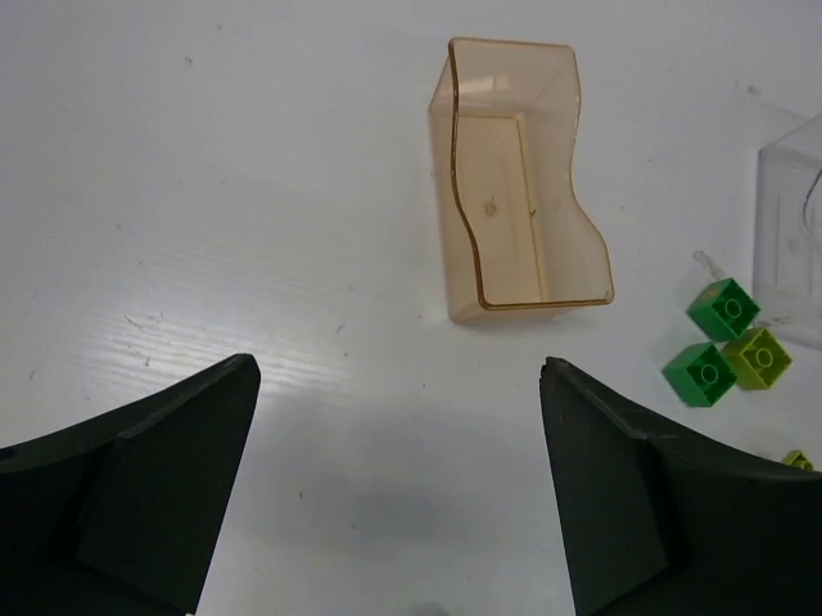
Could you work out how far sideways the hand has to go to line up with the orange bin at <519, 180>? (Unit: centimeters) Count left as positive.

-8.0

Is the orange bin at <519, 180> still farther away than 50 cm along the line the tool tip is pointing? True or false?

False

